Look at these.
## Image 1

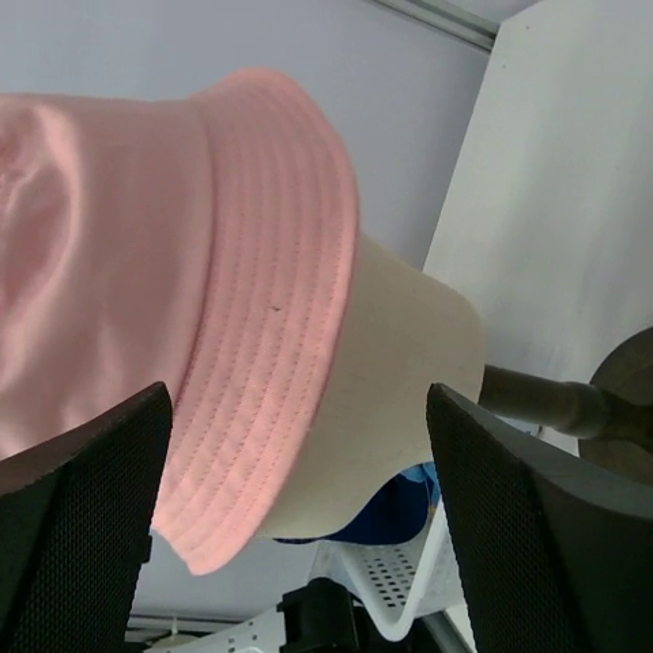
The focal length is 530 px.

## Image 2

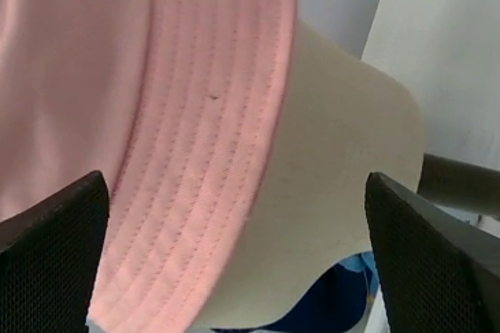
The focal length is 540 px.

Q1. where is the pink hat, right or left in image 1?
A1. Left

